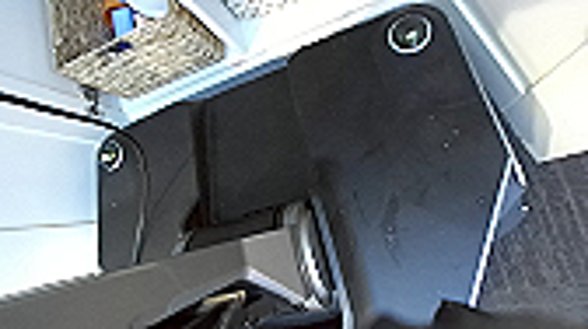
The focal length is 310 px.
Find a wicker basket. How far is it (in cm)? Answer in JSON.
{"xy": [124, 64], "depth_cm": 65.0}
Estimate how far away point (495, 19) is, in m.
0.432
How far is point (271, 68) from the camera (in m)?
0.716
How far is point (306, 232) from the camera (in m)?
0.332
